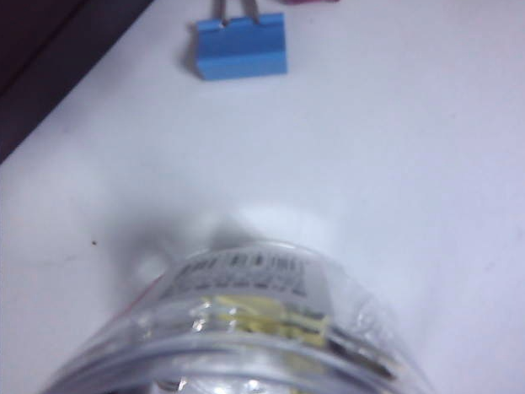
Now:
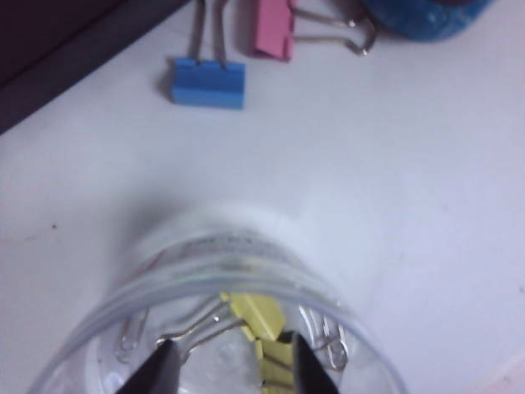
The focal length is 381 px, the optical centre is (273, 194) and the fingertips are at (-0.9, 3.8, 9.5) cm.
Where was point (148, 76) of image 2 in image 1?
[169, 51]
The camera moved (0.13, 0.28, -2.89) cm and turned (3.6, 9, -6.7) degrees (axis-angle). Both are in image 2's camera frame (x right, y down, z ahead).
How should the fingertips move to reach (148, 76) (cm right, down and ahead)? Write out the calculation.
In image 1: (169, 51)
Lens distortion: small
Without the rotation = (169, 51) rotated by (-3.6, -9, 6.7) degrees = (122, 56)
Disparity in x = 122 - 148 = -26 px
Pixels from centre = 122 - 273 = -151 px
Depth = (focal length · move right - pixels from centre · move ahead) / disparity = (381 · 0.13 - (-151) · (-2.89)) / (-26) = (49.53 - 436.39) / (-26) = -386.86 / (-26) = 14.9 cm
Right of the camera = (x - centre x) · depth / focal length = (148 - 273) · 14.9 / 381 = -4.9 cm
Down from the camera = (y - centre y) · depth / focal length = (76 - 194) · 14.9 / 381 = -4.6 cm
From the fingertips = (right, down, depth) - fingertips = (-4.9, -4.6, 14.9) - (-0.9, 3.8, 9.5) = (-4.0, -8.4, 5.4) cm
Would closing now pinch that exact spot? no
